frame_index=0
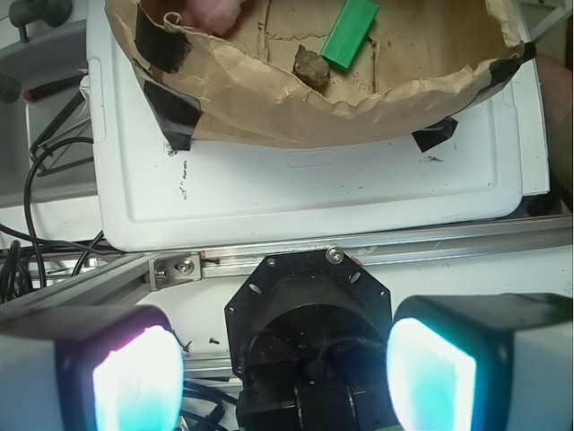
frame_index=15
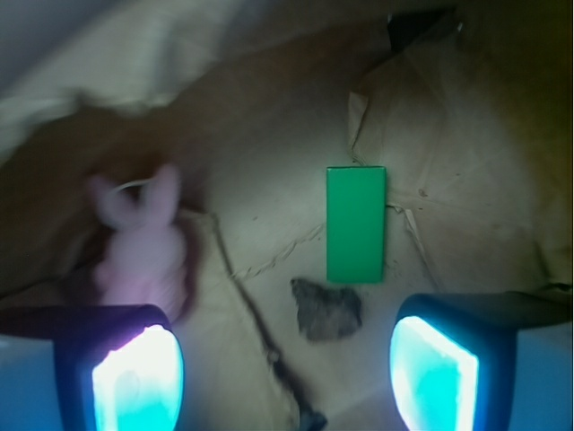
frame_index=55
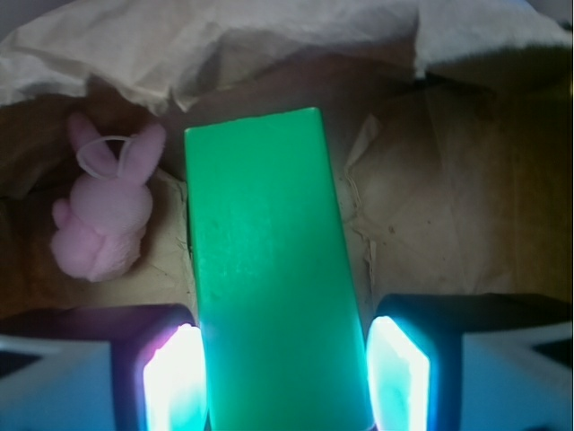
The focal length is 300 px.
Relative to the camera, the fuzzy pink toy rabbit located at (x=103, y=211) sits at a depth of 5.4 inches.
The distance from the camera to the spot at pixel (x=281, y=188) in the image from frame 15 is 6.8 inches.
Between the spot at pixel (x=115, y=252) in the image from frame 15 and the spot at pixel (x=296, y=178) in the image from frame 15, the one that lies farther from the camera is the spot at pixel (x=296, y=178) in the image from frame 15.
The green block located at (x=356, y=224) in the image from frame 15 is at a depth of 6.0 inches.
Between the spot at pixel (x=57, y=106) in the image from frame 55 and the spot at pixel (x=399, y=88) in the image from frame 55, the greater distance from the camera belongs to the spot at pixel (x=399, y=88) in the image from frame 55.
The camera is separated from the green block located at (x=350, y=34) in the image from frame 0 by 9.9 inches.
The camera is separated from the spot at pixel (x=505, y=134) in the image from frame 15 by 5.6 inches.
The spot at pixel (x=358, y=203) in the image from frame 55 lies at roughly 6.6 inches from the camera.
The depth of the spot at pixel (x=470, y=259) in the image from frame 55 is 6.4 inches.
